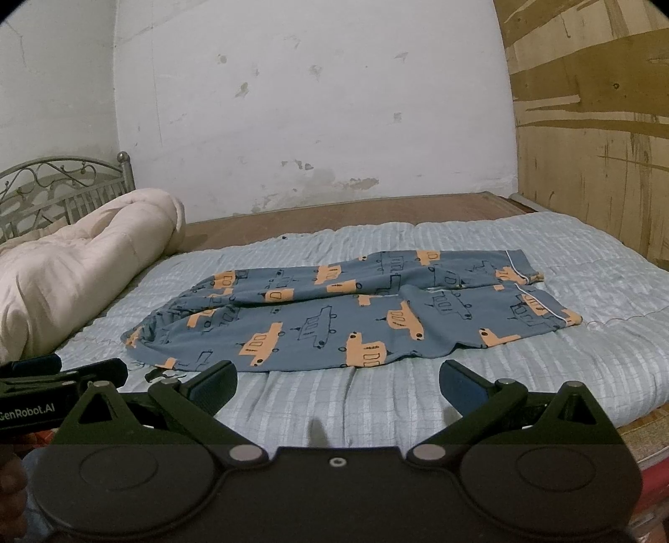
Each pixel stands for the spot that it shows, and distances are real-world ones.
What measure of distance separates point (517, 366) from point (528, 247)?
36.9 centimetres

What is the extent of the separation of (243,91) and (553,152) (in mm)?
1436

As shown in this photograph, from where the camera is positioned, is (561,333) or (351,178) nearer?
(561,333)

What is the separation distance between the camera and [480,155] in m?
1.296

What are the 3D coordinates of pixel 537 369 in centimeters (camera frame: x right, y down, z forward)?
(18.3, 7.6, 23.5)

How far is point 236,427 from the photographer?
9.07 inches

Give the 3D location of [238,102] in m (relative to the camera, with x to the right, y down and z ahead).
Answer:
(-0.496, -0.932, 1.339)

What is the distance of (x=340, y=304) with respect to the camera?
0.421 meters

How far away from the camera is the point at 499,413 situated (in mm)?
68

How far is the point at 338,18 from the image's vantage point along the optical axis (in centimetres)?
109.8

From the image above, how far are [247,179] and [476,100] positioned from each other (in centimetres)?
121.4

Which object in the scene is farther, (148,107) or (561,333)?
(148,107)

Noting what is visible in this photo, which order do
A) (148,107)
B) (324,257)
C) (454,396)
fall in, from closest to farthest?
(454,396)
(324,257)
(148,107)

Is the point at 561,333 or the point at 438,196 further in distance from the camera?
the point at 438,196

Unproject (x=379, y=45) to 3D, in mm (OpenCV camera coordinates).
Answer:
(201, -1131, 1144)

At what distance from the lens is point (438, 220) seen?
0.977 meters

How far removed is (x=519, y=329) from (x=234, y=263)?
590mm

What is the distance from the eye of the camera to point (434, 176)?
4.531 ft

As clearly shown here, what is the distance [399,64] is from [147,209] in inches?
48.88

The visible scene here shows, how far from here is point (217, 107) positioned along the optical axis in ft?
4.455

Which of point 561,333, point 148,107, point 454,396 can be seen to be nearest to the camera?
point 454,396

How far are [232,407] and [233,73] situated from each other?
5.342 ft

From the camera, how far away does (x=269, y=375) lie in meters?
0.292
